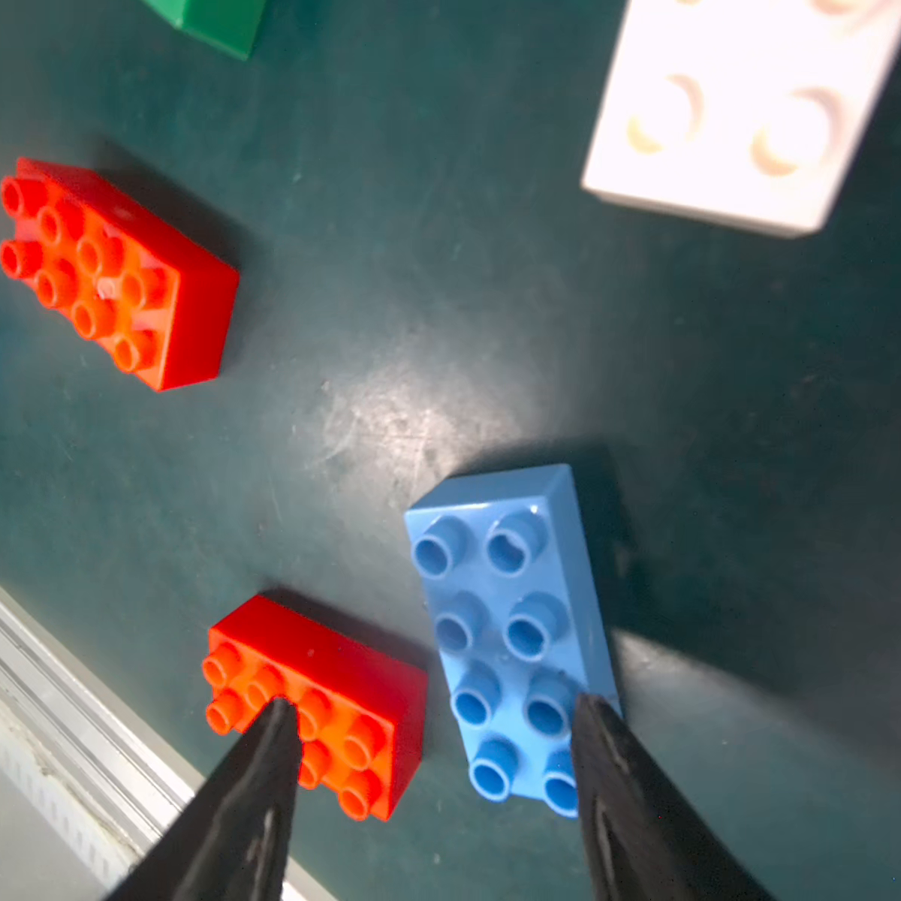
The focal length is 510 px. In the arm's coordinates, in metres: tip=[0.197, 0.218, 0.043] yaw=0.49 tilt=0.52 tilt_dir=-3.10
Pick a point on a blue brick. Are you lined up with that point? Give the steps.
Blue brick: at (509, 625)
Where the gripper would land: (470, 684)
Gap right in the picture ≈ 0.008 m
Gap up in the picture ≈ 0.016 m
Picture right, in the arm's axes = (cos(yaw), sin(yaw)) = (cos(0.49), sin(0.49)) = (0.882, 0.471)
Picture up, in the arm's axes = (-sin(yaw), cos(yaw)) = (-0.471, 0.882)
Move = gap right × picture right + gap up × picture up = 0.008 × (0.882, 0.471) + 0.016 × (-0.471, 0.882) = (0.000, 0.018) m
New position = tip + move = (0.197, 0.218) + (0.000, 0.018) = (0.197, 0.236) m
Length of the move = √(0.000² + 0.018²) = 0.018 m
Lined up (within 0.02 m)? 0.018 < 0.02, so yes
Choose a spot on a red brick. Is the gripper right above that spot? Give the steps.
Red brick: at (321, 703)
Where the gripper would land: (470, 684)
Gap right in the picture ≈ -0.042 m
Gap up in the picture ≈ -0.022 m
Picture right, in the arm's axes = (cos(yaw), sin(yaw)) = (cos(0.49), sin(0.49)) = (0.882, 0.471)
Picture up, in the arm's axes = (-sin(yaw), cos(yaw)) = (-0.471, 0.882)
Move = gap right × picture right + gap up × picture up = -0.042 × (0.882, 0.471) + (-0.022) × (-0.471, 0.882) = (-0.027, -0.039) m
New position = tip + move = (0.197, 0.218) + (-0.027, -0.039) = (0.170, 0.179) m
Length of the move = √((-0.027)² + (-0.039)²) = 0.047 m
Lined up (within 0.02 m)? 0.047 ≥ 0.02, so no
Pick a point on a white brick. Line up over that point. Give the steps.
White brick: at (734, 118)
Where the gripper would land: (470, 684)
Gap right in the picture ≈ 0.036 m
Gap up in the picture ≈ 0.097 m
Picture right, in the arm's axes = (cos(yaw), sin(yaw)) = (cos(0.49), sin(0.49)) = (0.882, 0.471)
Picture up, in the arm's axes = (-sin(yaw), cos(yaw)) = (-0.471, 0.882)
Move = gap right × picture right + gap up × picture up = 0.036 × (0.882, 0.471) + 0.097 × (-0.471, 0.882) = (-0.014, 0.103) m
New position = tip + move = (0.197, 0.218) + (-0.014, 0.103) = (0.183, 0.321) m
Length of the move = √((-0.014)² + 0.103²) = 0.104 m
Lined up before the move (within 0.02 m)? 0.104 ≥ 0.02, so no
